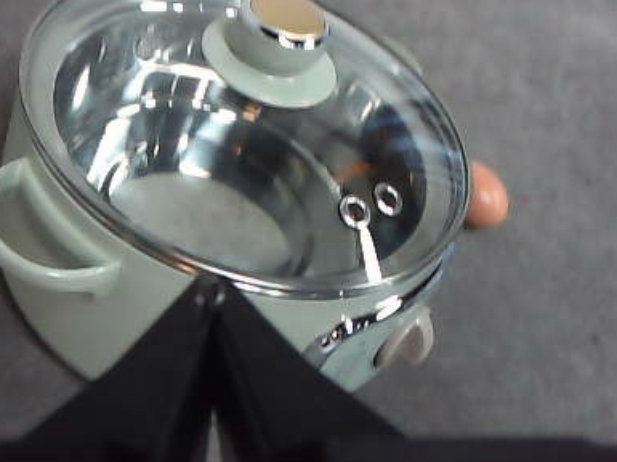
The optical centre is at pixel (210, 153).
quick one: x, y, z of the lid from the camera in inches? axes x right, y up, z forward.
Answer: (0.3, 0.6, 19.1)
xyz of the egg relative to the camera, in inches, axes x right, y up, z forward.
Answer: (8.2, -1.4, 21.6)
